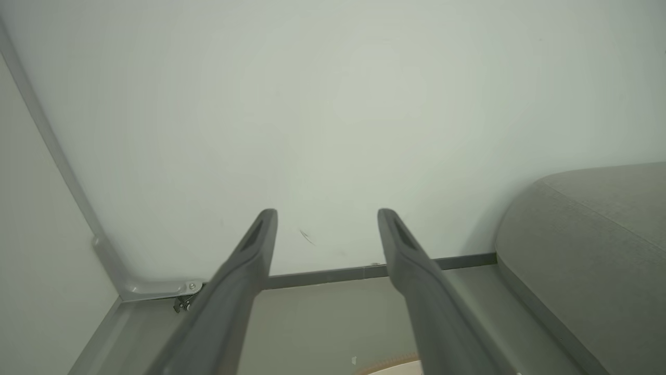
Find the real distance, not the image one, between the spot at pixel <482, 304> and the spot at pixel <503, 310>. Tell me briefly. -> Somewhere around 1.9 inches.
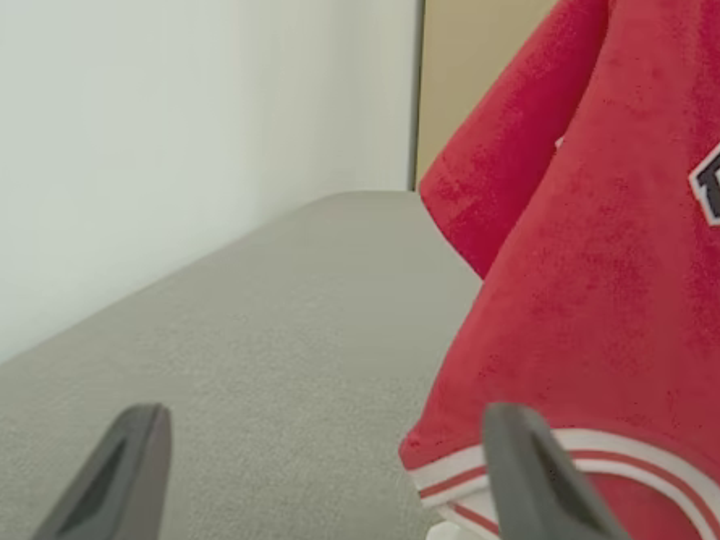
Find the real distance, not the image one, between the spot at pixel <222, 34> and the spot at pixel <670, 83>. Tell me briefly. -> Somewhere around 31.4 inches.
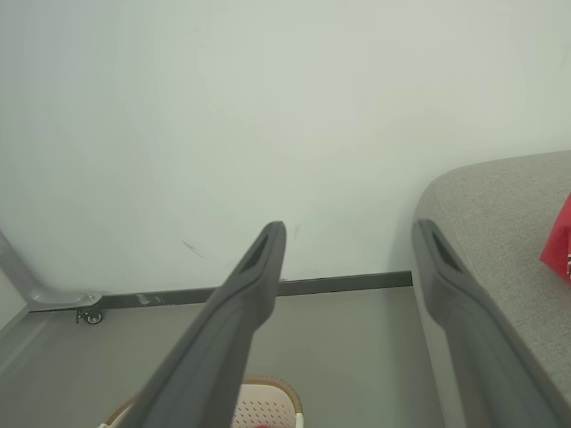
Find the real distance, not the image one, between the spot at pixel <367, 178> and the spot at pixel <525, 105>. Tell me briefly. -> Somewhere around 11.0 inches.
